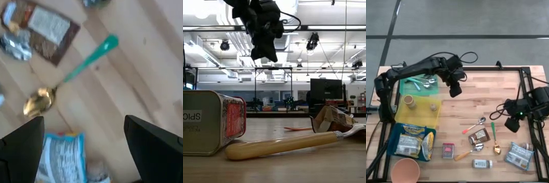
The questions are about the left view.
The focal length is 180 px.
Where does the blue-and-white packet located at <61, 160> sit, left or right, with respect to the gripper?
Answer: My answer: left.
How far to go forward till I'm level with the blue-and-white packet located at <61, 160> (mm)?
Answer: About 135 mm.
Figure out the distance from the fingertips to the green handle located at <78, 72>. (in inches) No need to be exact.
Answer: About 8 in straight-line.
